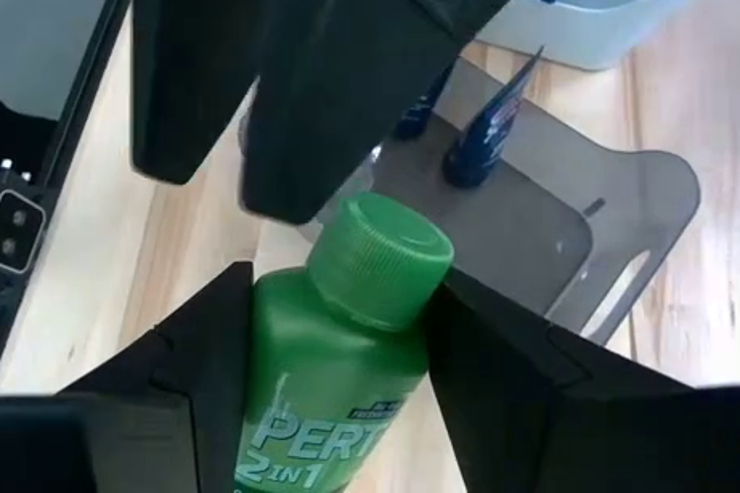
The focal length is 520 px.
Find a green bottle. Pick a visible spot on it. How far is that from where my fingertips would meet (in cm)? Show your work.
Where the fingertips would meet: pixel (346, 288), depth: about 10.9 cm
Green bottle: pixel (339, 346), depth: about 8.7 cm
Ahead = object depth - fingertip depth = 8.7 - 10.9 = -2.2 cm
Right of the fingertips: about -0.3 cm
Down from the fingertips: about 0.6 cm
Straight-line distance = sqrt(ahead^2 + right^2 + down^2) = sqrt((-2.2)^2 + (-0.3)^2 + 0.6^2) = 2.3 cm
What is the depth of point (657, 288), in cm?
30.2
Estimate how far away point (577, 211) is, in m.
0.319
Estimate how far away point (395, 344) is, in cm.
9.1
